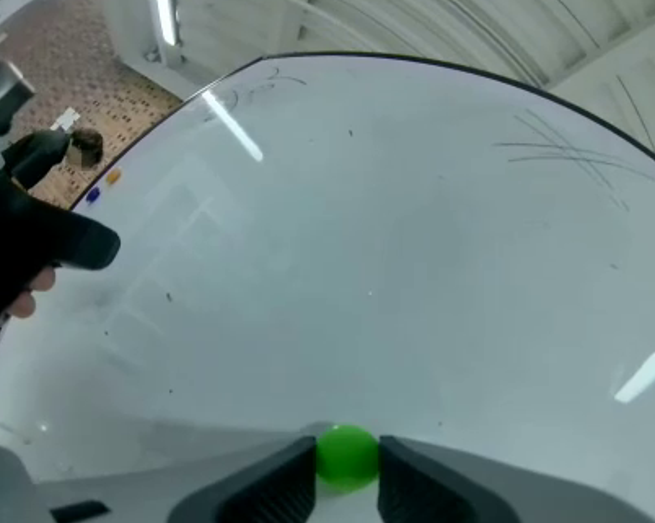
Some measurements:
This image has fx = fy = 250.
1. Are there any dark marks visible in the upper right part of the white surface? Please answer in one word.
Yes
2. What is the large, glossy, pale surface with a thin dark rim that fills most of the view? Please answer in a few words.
A whiteboard
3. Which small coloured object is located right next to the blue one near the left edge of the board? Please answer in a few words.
The small orange object
4. Along the viewing direction, how far away is the point at <541, 347>? (Unit: centimetres) Answer in JSON.
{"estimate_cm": 9.8}
5. Tell me whether the point at <167, 460> is closer to the camera than the point at <139, 212>. Answer in JSON.
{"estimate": true}
6. Say the depth of the whiteboard at <484, 254>. (Unit: centimetres) Answer in JSON.
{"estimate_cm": 13.4}
